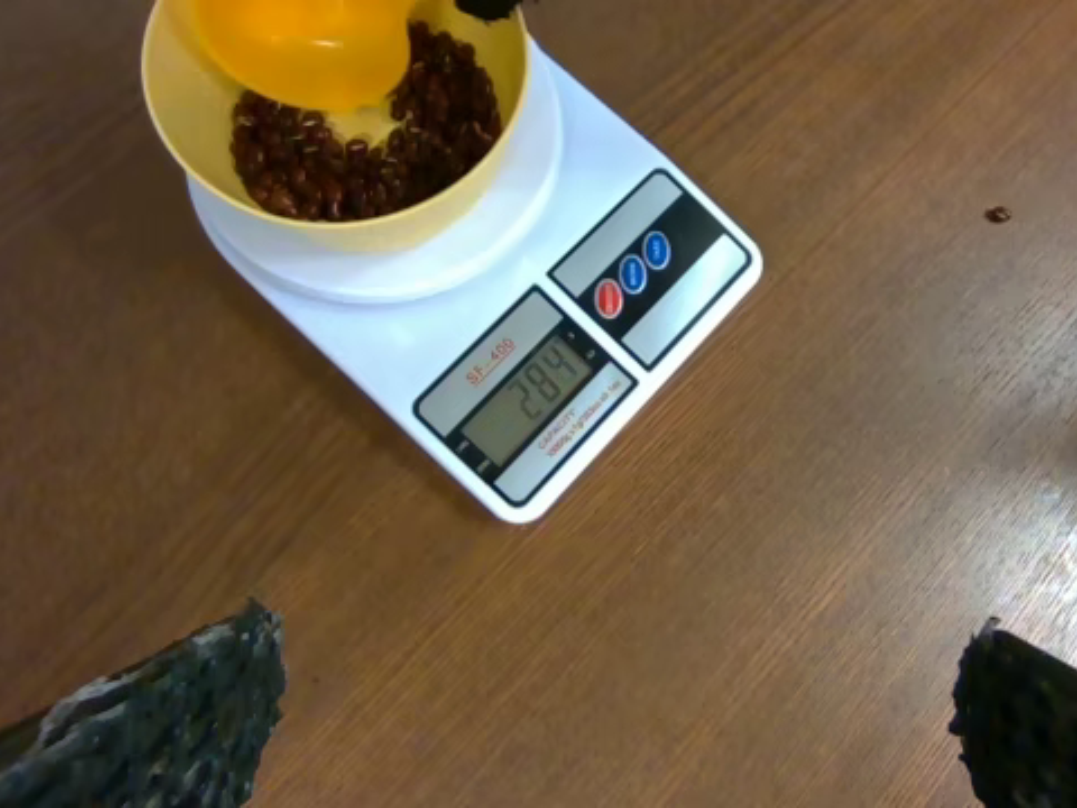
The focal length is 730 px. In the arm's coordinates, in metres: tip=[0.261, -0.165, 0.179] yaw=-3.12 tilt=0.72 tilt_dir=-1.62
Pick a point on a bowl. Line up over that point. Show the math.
Bowl: pixel (185, 140)
Going straight down, the gripper lands at: (592, 621)
Error right in the image ≈ -0.129 m
Error up in the image ≈ 0.141 m
Image right, in the arm's axes = (cos(yaw), sin(yaw)) = (cos(-3.12), sin(-3.12)) = (-1.000, -0.022)
Image up, in the arm's axes = (-sin(yaw), cos(yaw)) = (0.022, -1.000)
Move = error right × image right + error up × image up = -0.129 × (-1.000, -0.022) + 0.141 × (0.022, -1.000) = (0.132, -0.138) m
Target = tip + move = (0.261, -0.165) + (0.132, -0.138) = (0.393, -0.303) m
Length of the move = √(0.132² + (-0.138)²) = 0.191 m
Lined up before the move (within 0.02 m)? 0.191 ≥ 0.02, so no
